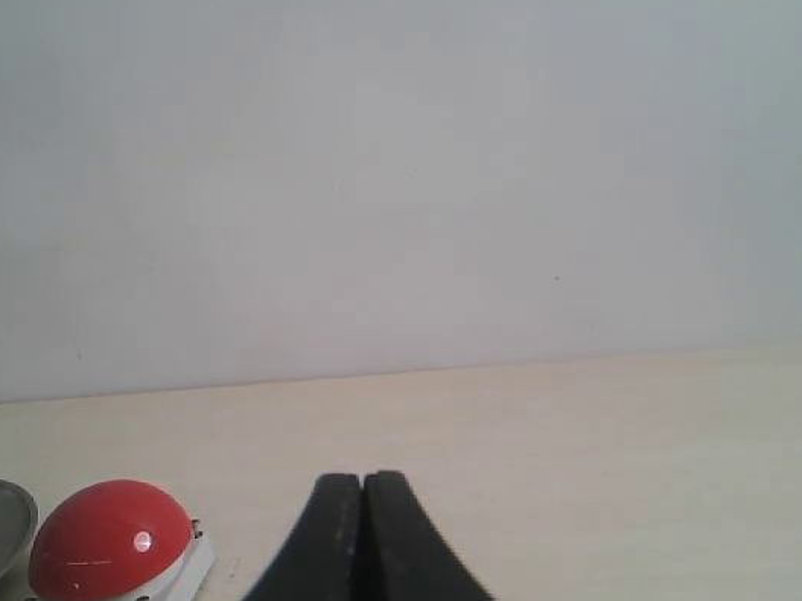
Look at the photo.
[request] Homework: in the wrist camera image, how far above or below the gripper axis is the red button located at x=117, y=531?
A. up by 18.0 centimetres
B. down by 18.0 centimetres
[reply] B
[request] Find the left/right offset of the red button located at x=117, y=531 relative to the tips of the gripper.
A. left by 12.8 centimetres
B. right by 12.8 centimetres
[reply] A
